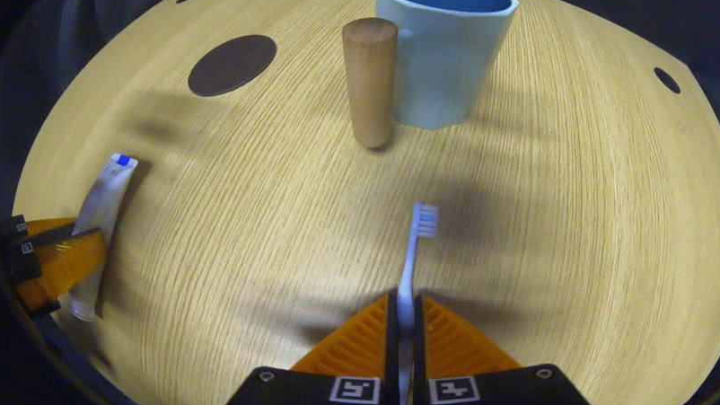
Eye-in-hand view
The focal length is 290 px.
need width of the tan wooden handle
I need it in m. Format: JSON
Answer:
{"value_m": 0.021}
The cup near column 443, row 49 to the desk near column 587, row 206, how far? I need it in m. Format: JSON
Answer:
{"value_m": 0.151}
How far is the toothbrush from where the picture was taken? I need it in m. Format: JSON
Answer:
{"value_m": 0.134}
